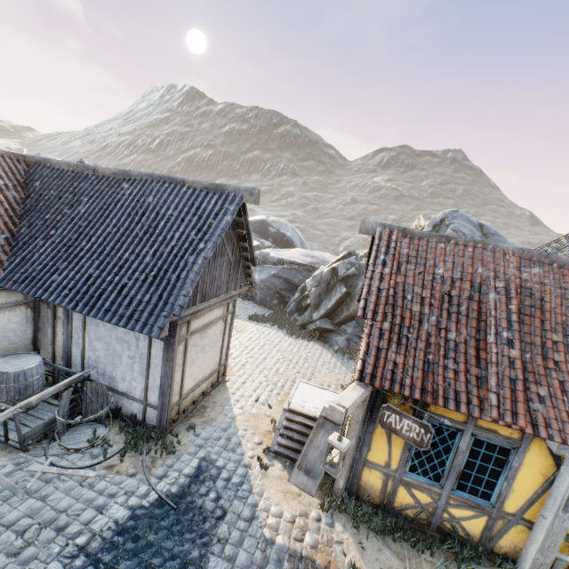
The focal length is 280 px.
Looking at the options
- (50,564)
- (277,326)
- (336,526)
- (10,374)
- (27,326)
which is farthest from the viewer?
(277,326)

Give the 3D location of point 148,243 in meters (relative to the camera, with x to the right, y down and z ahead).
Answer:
(-3.14, -0.96, 6.59)

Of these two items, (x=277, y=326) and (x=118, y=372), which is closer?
(x=118, y=372)

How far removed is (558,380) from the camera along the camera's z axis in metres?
5.00

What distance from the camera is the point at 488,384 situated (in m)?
4.91

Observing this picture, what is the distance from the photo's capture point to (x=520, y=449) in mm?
4945

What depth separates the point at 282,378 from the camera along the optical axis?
1034 cm

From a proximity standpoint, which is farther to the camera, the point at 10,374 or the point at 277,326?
the point at 277,326

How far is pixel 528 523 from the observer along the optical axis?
5.11 m

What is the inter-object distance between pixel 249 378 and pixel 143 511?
16.6 feet

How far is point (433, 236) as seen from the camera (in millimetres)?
6633

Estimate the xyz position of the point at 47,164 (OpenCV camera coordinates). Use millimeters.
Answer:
(-7131, -3626, 8562)

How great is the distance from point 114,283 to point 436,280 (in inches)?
271

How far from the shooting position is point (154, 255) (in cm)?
637

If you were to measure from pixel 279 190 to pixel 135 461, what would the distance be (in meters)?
72.8

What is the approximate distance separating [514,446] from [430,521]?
2.27 meters

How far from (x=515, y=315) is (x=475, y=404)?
78.1 inches

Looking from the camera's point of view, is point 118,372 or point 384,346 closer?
point 384,346

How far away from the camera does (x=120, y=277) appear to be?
6.12m

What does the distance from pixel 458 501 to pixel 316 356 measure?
24.7ft

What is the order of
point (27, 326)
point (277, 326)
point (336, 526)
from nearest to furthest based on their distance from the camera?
point (336, 526), point (27, 326), point (277, 326)

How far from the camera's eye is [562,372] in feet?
16.6

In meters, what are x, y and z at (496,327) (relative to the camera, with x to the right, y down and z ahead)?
(3.99, 0.81, 5.36)
